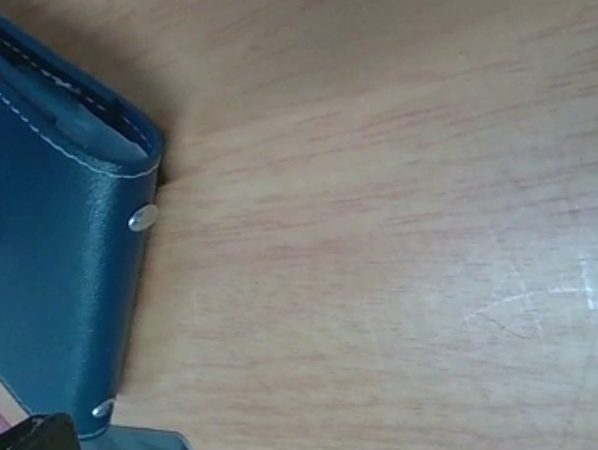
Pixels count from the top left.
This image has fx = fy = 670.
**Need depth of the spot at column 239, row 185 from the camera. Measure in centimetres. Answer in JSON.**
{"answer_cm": 13.2}

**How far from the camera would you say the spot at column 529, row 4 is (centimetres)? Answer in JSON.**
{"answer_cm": 8.5}

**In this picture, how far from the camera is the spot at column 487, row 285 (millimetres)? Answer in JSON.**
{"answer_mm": 110}

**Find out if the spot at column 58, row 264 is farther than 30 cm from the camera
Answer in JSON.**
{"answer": false}

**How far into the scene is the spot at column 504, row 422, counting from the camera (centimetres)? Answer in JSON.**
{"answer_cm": 12.2}

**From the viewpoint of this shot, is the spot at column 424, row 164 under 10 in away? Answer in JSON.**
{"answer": true}

